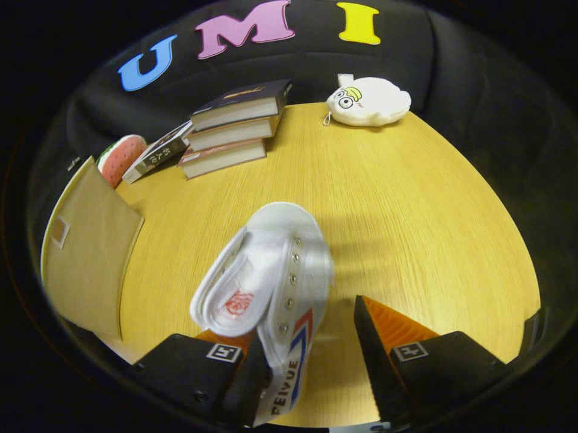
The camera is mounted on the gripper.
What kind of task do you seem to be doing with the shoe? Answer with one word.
Grasping
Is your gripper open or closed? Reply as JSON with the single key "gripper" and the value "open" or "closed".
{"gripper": "open"}
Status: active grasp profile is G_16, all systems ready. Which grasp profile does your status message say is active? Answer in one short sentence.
The active grasp profile is G_16.
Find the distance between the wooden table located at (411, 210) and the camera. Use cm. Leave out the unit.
20.9
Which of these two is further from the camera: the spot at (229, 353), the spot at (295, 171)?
spot at (295, 171)
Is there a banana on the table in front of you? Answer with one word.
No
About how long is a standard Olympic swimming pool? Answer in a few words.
About 50 metres
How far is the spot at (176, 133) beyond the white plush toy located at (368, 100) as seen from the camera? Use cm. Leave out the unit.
8.2
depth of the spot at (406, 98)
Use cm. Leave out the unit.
29.5
